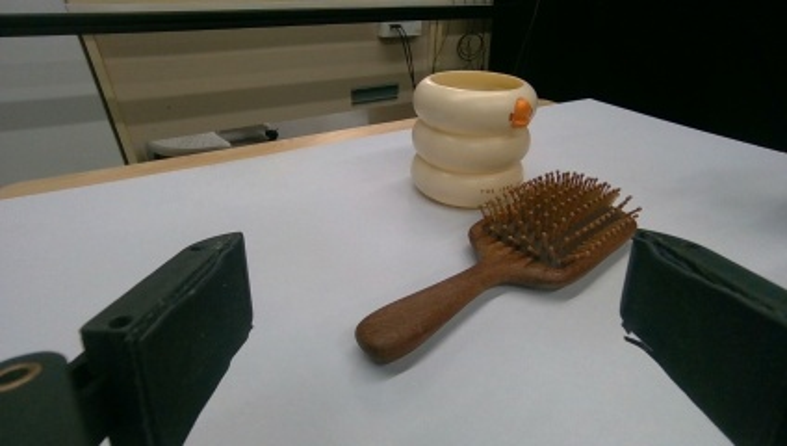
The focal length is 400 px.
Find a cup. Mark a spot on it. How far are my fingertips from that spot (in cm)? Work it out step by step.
Where the fingertips would meet: at (428, 250), depth ≈ 11.4 cm
Cup: at (474, 134), depth ≈ 31.3 cm
Forward = object depth − fingertip depth = 31.3 − 11.4 = 19.9 cm
Right of the fingertips ≈ 5.3 cm
Down from the fingertips ≈ -7.6 cm
Total distance = √(forward² + right² + down²) = √(19.9² + 5.3² + (-7.6)²) = 22.0 cm
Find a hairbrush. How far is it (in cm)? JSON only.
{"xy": [505, 255], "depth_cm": 26.2}
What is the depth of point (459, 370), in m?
0.206
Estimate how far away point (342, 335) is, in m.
0.226
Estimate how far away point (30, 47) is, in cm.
102.5
